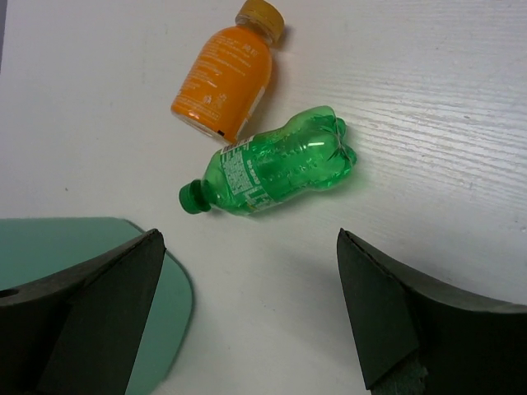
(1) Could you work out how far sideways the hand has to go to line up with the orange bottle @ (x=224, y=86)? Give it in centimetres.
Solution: left by 2.5 cm
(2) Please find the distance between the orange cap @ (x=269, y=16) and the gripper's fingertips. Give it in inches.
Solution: about 8.0 in
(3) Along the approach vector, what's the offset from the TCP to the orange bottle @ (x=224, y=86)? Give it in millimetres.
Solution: about 147 mm
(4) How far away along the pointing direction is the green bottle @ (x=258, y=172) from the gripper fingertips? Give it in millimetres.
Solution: about 88 mm
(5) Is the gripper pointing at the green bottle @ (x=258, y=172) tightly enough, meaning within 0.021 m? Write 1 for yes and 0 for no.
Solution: 0
